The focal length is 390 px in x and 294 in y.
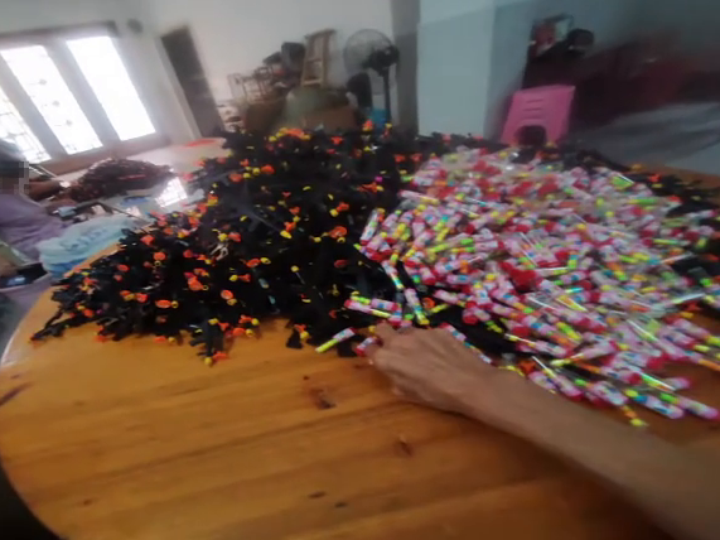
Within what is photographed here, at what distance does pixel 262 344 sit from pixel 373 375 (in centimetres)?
15.0

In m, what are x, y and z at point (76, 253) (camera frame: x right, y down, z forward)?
(-1.224, -0.098, 1.501)

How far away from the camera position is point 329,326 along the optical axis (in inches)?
18.77

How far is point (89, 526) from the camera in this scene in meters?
0.28

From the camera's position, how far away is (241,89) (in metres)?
6.16

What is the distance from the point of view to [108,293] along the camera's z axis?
0.57m

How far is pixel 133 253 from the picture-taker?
631mm

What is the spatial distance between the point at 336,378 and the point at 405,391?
0.314 feet

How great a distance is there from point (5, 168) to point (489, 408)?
236.7 cm

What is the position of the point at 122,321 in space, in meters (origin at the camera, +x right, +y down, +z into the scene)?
(-0.342, 0.099, 0.509)

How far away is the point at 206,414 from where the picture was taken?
1.260 feet

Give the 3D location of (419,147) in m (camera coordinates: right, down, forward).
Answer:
(0.082, -0.241, 0.635)

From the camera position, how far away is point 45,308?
618 mm

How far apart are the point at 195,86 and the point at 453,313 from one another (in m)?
8.63

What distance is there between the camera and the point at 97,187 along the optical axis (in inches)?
95.71

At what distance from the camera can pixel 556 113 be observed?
293.3 centimetres

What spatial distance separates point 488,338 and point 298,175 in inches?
13.58
